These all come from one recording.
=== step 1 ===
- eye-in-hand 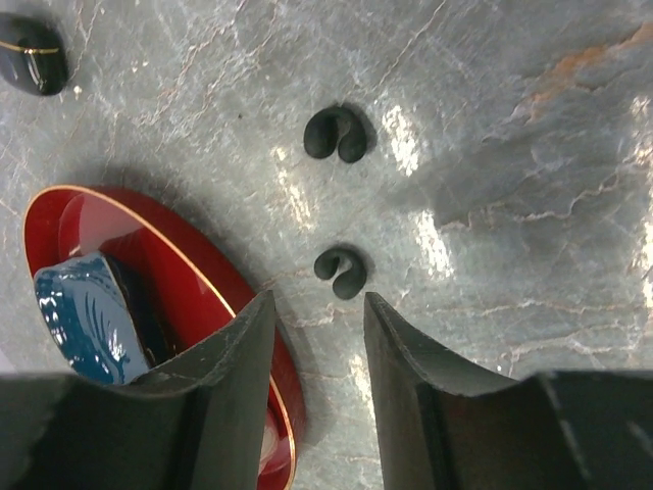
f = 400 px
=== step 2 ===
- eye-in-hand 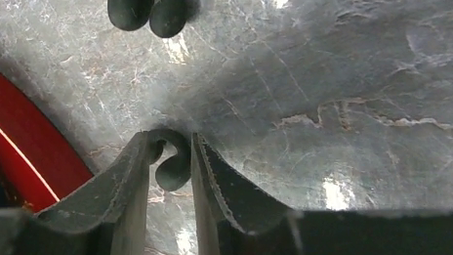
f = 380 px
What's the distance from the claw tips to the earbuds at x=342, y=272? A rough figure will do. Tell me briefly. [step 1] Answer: Distance is 2 inches.
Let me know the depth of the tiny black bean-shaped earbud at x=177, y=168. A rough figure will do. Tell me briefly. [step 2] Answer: Roughly 6 inches from the viewpoint.
